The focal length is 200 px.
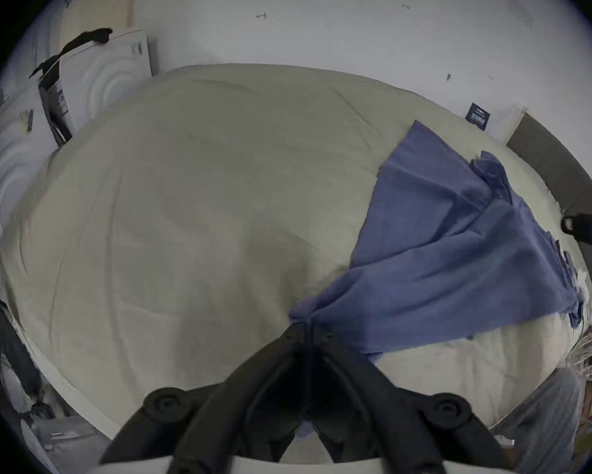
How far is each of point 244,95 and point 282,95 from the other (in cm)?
7.2

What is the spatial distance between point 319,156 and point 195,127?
0.178 meters

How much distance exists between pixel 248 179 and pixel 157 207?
86 millimetres

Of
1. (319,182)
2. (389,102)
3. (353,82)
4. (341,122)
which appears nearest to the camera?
(319,182)

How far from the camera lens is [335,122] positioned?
0.850 ft

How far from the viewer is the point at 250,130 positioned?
0.730ft

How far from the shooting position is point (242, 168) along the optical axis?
7.06 inches

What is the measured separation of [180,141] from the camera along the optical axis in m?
0.204

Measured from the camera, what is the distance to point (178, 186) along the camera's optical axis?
6.34 inches

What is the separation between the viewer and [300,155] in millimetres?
198

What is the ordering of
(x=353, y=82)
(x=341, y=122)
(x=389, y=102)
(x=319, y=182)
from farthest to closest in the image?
1. (x=353, y=82)
2. (x=389, y=102)
3. (x=341, y=122)
4. (x=319, y=182)

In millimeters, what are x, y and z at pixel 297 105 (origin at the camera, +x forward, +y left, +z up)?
(286, 0, 221)

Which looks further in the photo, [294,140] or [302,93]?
[302,93]

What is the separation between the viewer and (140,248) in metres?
0.125

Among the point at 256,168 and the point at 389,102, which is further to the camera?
the point at 389,102

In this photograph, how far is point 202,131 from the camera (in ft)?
0.711

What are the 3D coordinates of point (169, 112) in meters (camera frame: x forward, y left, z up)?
(0.263, 0.228, 0.221)

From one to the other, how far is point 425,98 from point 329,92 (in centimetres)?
72.6

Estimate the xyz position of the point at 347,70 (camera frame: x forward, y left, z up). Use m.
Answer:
(0.725, -0.231, 0.820)

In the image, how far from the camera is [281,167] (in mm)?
184

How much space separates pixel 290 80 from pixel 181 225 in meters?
0.471

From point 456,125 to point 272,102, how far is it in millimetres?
628

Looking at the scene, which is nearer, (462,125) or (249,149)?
(249,149)
